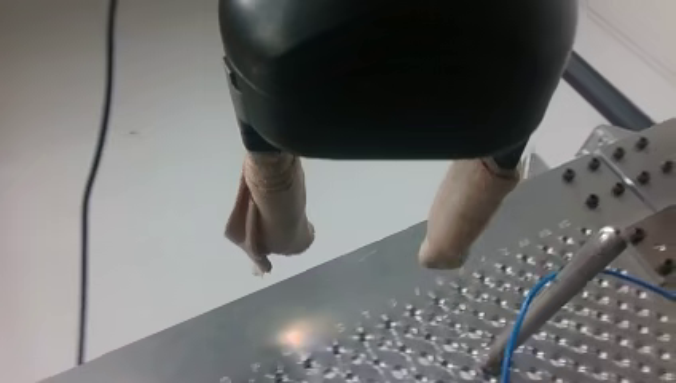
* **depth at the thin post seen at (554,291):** 9.1 inches
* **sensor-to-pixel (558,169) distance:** 16.7 inches
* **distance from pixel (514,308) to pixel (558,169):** 5.8 inches
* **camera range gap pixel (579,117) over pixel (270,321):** 8.3 inches
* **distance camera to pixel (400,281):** 13.9 inches
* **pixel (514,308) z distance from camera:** 13.6 inches
